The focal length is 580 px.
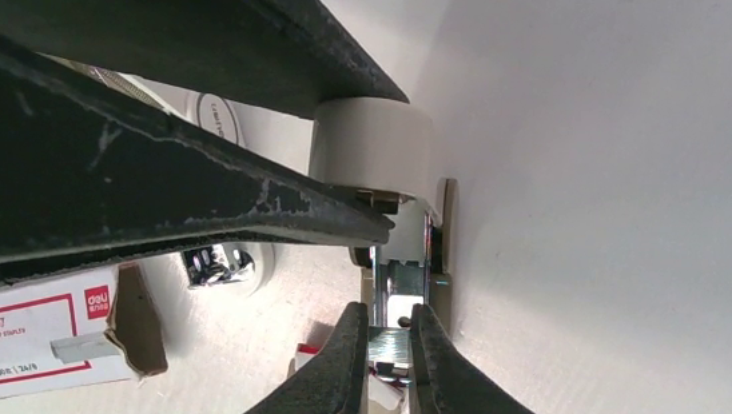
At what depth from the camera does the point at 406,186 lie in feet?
0.339

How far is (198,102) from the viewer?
0.593ft

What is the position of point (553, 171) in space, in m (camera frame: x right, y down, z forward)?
(0.053, -0.010, 0.160)

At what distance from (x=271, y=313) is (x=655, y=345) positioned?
0.119 meters

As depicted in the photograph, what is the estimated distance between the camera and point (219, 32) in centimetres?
8.3

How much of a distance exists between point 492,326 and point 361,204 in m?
0.087

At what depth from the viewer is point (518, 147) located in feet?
0.528

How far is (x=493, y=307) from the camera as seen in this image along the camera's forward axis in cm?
17.0

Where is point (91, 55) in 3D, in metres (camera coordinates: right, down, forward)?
(-0.043, -0.024, 0.095)

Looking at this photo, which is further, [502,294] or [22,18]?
[502,294]

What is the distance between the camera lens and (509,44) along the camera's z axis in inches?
6.18

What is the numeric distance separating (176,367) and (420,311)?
112 mm

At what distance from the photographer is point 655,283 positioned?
15.7 centimetres

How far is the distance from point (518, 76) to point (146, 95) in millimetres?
112

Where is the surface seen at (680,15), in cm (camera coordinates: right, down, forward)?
(8.0, -4.9, 14.5)

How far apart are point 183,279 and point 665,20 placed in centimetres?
16.3

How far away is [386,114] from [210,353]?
0.131 meters

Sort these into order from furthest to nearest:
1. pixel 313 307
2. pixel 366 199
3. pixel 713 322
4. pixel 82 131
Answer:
pixel 313 307
pixel 713 322
pixel 366 199
pixel 82 131

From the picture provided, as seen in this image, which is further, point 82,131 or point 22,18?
point 22,18

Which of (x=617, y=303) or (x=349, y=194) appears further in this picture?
(x=617, y=303)

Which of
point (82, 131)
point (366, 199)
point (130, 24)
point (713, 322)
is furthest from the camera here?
point (713, 322)

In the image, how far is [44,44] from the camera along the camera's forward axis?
0.092m

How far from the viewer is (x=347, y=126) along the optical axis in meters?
0.102
